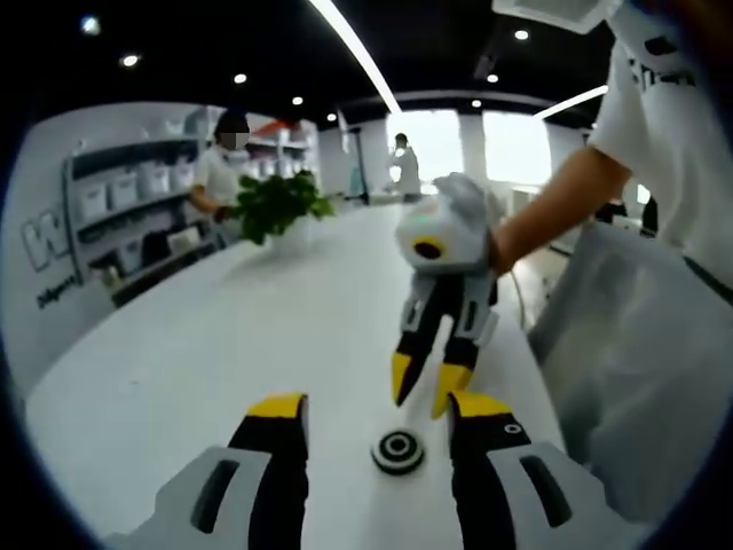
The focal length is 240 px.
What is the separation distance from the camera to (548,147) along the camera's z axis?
145.18 inches

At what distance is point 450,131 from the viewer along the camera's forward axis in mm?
4234

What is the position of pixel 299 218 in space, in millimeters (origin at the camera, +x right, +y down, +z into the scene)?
(-236, -201, 744)

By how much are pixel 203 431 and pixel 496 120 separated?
19.179 ft

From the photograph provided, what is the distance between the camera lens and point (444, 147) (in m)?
4.395

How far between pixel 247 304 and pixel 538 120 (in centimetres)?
607.8

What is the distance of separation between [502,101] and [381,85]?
2876mm

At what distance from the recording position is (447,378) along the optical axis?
0.573 ft

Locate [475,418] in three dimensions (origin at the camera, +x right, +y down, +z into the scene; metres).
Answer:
(0.040, 0.054, 0.078)

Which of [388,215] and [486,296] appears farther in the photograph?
[388,215]

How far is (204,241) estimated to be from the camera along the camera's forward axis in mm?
2021

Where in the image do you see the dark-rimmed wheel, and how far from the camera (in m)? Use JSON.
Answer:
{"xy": [396, 450], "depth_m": 0.159}

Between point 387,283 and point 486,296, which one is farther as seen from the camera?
point 387,283

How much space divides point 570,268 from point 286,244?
764mm

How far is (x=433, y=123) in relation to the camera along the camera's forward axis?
4246mm

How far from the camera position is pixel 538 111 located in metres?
3.375

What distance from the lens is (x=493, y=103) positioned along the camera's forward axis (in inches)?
145.27

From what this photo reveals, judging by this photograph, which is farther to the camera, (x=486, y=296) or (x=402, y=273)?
(x=402, y=273)
